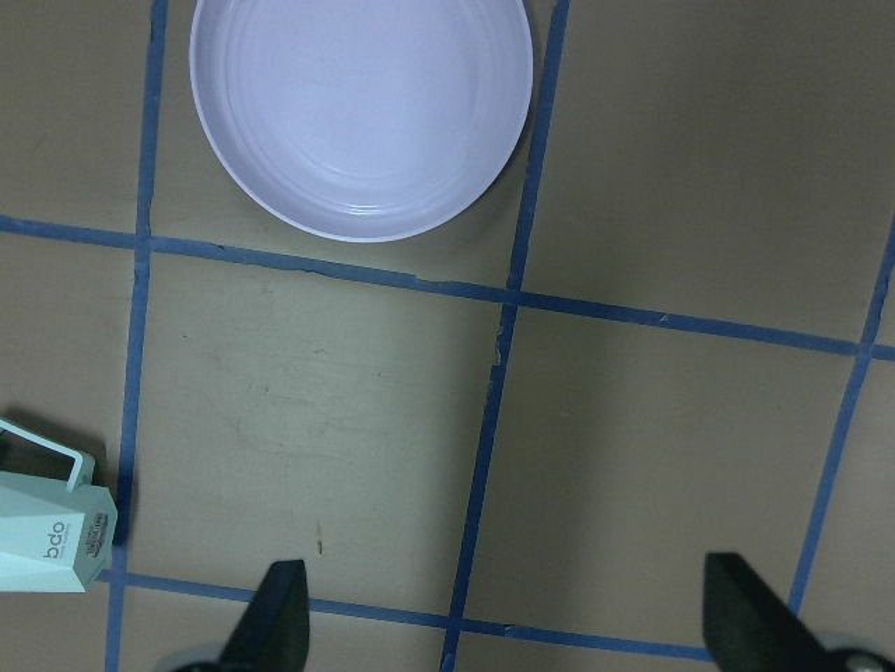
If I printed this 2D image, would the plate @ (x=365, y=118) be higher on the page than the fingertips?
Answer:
yes
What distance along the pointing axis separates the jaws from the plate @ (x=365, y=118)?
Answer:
about 263 mm
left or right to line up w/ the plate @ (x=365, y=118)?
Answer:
left
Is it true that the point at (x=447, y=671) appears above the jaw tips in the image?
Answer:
no
